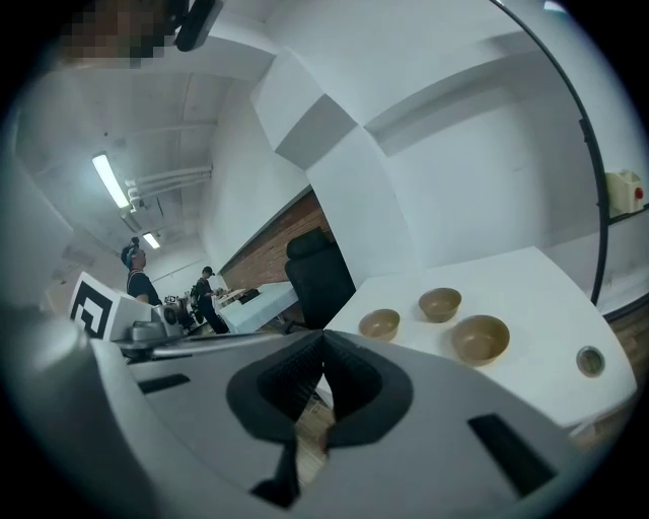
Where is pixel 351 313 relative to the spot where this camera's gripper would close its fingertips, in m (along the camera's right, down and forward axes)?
(0.108, 0.163, 0.450)

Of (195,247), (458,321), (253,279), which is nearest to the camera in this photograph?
(458,321)

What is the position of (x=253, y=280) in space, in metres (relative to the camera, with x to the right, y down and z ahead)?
(-1.254, 0.414, 2.531)

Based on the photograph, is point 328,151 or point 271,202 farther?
point 271,202

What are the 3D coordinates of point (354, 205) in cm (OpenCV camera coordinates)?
(14.5, -25.1, 71.8)

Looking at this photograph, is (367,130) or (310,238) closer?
(367,130)

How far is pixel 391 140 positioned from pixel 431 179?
276 mm

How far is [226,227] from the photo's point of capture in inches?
82.86

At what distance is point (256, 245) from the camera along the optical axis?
1950 mm

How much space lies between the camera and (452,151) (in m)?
0.478

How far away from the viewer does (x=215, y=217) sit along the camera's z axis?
232.8cm

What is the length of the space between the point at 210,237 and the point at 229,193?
2.096 meters

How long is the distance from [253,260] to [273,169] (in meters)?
1.512

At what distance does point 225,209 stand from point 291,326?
187.8cm

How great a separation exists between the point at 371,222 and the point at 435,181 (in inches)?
14.50

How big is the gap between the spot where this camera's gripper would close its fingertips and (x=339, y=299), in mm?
951

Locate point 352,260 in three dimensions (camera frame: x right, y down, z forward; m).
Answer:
(0.156, 0.019, 0.855)

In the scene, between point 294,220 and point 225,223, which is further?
point 225,223

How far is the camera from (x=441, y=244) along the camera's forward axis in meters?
0.658

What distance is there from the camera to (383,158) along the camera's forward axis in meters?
0.621

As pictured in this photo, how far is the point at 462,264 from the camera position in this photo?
1.592 ft

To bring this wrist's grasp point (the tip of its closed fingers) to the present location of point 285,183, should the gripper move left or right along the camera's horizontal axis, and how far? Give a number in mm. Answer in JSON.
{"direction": "left", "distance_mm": 276}

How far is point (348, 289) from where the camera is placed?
0.996 metres

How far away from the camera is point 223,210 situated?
1.953 meters

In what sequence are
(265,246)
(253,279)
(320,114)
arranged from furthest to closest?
(253,279) > (265,246) > (320,114)

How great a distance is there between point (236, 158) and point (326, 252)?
137.7 centimetres

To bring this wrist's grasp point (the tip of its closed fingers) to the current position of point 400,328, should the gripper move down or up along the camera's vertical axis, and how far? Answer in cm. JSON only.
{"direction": "down", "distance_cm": 14.7}
